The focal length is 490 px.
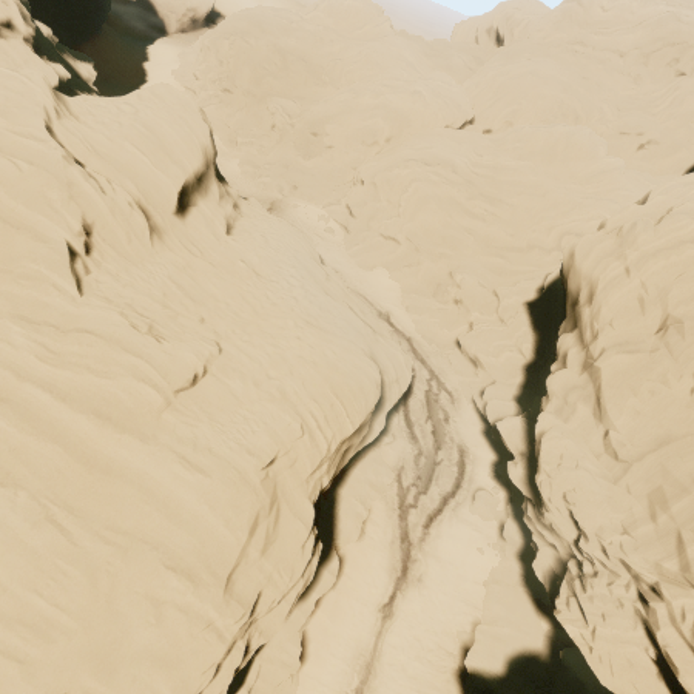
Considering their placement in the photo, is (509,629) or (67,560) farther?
(509,629)

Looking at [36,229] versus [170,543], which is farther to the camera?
[36,229]

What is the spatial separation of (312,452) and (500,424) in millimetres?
10984

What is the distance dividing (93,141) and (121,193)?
118 inches

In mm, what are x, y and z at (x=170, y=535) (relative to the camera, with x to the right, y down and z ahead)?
(-5116, 5447, 15082)

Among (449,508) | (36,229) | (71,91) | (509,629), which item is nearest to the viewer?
(36,229)

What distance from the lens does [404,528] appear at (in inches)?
1059

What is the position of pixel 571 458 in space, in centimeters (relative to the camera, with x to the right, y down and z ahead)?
(923, 452, 2020)

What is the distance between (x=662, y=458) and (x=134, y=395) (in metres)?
18.4

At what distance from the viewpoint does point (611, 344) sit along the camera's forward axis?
19146 mm

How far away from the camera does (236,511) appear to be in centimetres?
1621

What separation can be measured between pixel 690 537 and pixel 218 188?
84.1 feet

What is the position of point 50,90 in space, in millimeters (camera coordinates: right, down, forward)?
(-12556, -10944, 20781)

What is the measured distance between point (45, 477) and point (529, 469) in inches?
759

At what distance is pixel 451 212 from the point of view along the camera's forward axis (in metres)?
36.4

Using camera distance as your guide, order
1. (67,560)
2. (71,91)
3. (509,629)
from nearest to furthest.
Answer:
(67,560) < (509,629) < (71,91)

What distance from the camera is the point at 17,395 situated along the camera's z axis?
50.4ft

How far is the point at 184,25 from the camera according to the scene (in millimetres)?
66733

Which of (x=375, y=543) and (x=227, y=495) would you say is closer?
(x=227, y=495)

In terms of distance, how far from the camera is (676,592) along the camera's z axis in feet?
52.9

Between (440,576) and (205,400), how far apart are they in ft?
53.4

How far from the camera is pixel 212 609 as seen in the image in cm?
1528

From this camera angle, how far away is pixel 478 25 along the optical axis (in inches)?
2257
